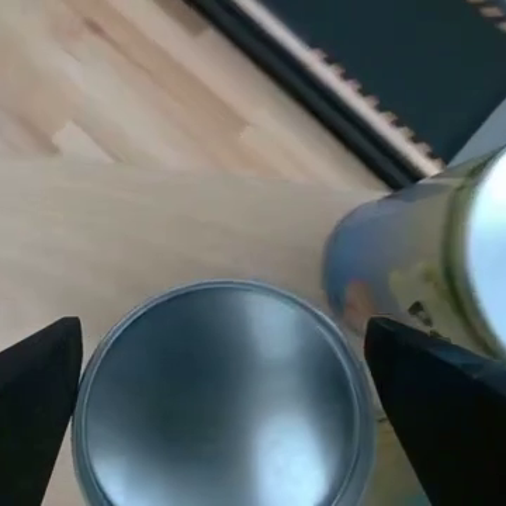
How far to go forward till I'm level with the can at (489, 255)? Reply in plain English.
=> For the fingertips to be even with the can at (489, 255), the arm must advance 0.6 cm.
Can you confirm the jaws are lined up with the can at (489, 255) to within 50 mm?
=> No.
